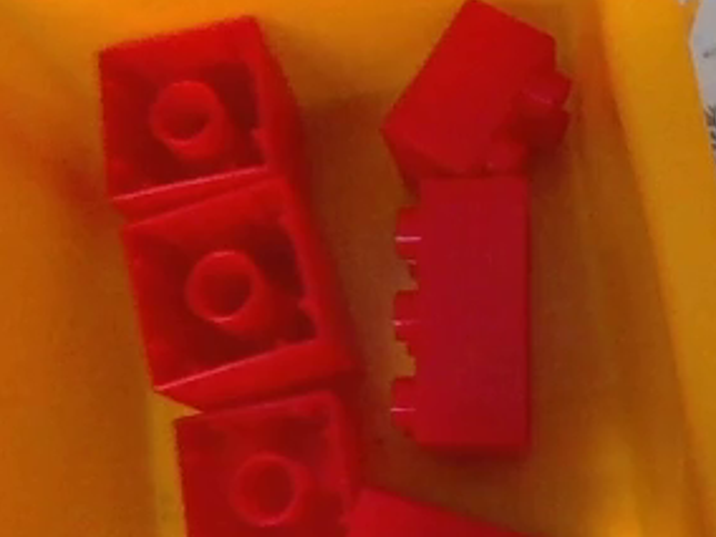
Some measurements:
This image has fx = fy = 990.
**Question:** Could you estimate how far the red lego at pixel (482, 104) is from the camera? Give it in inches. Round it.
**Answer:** 7

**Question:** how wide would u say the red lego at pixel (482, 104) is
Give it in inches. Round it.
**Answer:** 1

